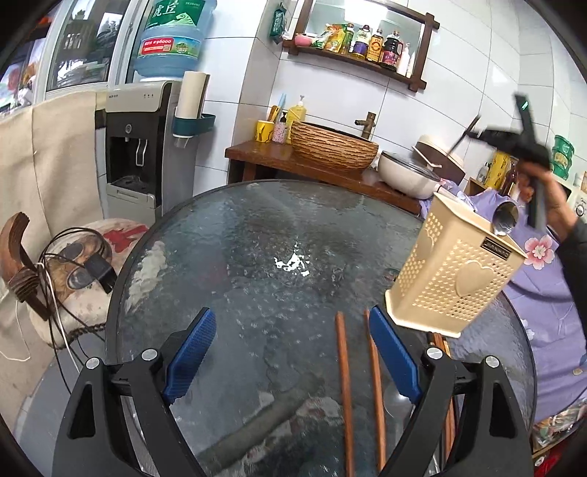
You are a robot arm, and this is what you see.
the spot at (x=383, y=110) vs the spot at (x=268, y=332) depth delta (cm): 77
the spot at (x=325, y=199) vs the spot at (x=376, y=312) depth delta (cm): 44
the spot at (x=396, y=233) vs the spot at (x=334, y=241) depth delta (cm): 10
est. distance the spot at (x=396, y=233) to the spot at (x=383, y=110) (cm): 90
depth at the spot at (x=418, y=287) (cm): 22
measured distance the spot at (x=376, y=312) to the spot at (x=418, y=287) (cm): 15
